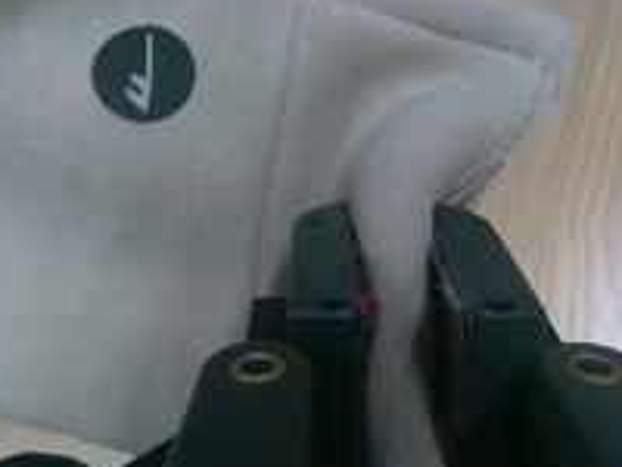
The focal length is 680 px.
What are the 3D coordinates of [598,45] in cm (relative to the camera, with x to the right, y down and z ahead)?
(8.4, -5.5, 19.5)

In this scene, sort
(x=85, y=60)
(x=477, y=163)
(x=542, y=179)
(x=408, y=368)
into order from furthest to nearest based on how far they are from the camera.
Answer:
(x=542, y=179), (x=85, y=60), (x=477, y=163), (x=408, y=368)

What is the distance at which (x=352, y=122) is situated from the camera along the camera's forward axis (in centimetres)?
12.4

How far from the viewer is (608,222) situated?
0.176 metres

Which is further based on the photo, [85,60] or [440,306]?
[85,60]

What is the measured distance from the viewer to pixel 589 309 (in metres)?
0.169

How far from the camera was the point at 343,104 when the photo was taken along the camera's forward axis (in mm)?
127

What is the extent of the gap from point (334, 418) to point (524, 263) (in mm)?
111

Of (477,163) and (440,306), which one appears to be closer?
(440,306)

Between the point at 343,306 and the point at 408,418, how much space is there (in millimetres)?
19

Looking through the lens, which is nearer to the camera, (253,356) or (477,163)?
(253,356)

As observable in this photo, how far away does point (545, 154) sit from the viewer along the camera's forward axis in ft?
0.612

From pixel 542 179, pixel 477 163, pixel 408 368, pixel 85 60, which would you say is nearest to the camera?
pixel 408 368

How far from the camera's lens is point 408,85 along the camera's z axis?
0.413ft

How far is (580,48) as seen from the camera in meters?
0.196

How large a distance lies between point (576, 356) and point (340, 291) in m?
0.028

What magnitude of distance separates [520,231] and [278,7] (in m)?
0.087

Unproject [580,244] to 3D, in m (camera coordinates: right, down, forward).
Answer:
(0.071, 0.003, 0.175)

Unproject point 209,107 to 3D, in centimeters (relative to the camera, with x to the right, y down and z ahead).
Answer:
(-2.0, -2.4, 13.2)

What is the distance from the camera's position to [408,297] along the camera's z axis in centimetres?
9.5

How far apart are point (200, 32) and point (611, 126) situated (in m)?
0.115

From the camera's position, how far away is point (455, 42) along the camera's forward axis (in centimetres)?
12.9

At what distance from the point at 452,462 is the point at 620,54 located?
0.503ft
